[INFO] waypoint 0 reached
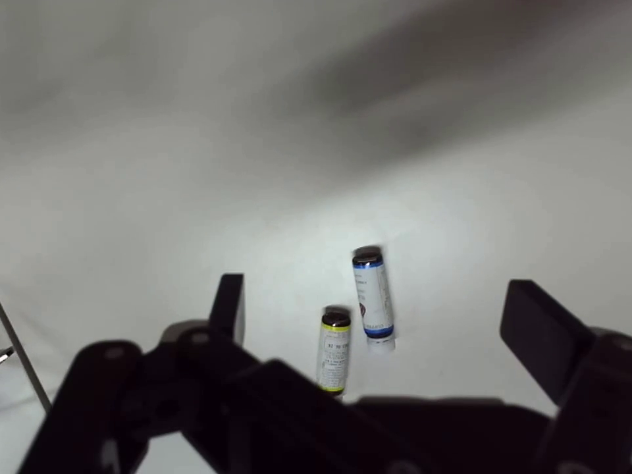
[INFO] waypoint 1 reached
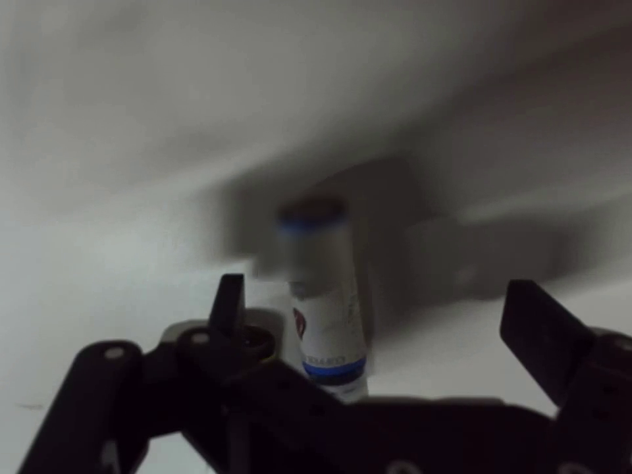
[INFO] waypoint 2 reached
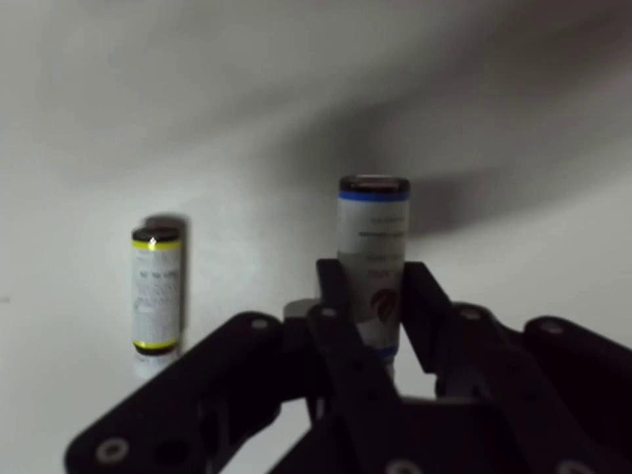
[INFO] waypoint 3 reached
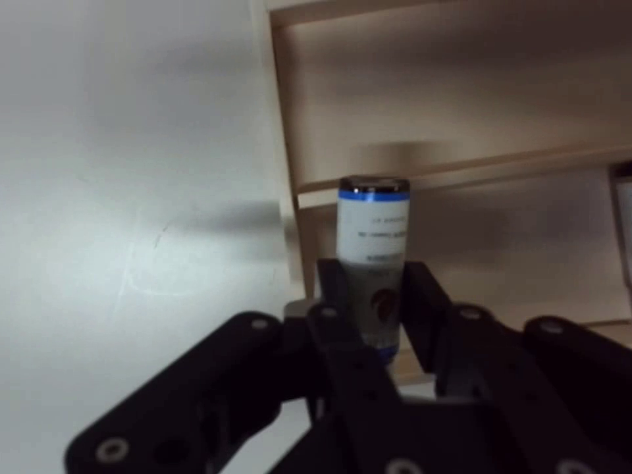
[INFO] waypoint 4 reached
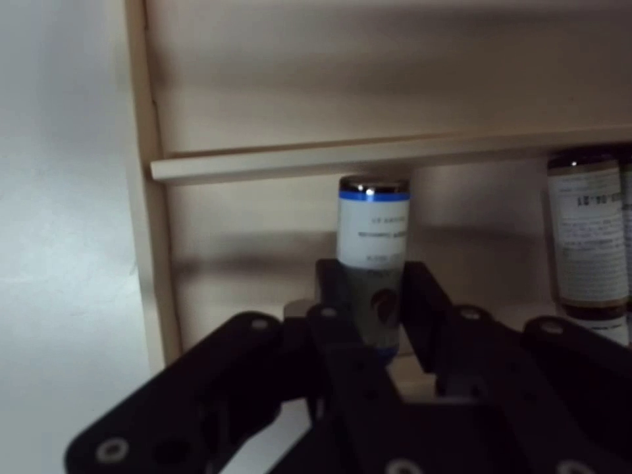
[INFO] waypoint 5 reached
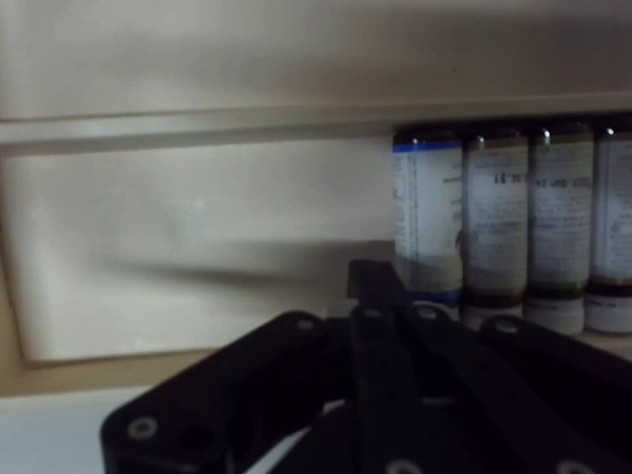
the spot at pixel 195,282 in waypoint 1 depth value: 18.6 cm
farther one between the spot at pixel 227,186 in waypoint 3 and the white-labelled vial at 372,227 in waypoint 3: the spot at pixel 227,186 in waypoint 3
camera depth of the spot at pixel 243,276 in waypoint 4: 20.3 cm
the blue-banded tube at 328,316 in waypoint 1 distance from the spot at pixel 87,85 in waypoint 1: 11.9 cm
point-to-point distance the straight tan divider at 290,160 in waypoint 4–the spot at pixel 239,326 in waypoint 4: 8.6 cm
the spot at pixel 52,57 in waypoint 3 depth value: 22.7 cm
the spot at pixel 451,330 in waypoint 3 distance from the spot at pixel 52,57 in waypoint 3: 22.1 cm
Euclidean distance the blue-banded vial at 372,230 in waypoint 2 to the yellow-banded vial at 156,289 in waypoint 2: 12.0 cm
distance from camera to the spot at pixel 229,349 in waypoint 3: 10.8 cm
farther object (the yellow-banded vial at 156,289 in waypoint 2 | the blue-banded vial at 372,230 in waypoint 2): the yellow-banded vial
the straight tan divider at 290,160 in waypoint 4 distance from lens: 18.5 cm
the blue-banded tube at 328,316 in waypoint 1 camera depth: 16.9 cm
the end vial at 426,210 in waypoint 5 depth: 16.9 cm
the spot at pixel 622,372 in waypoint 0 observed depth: 10.2 cm
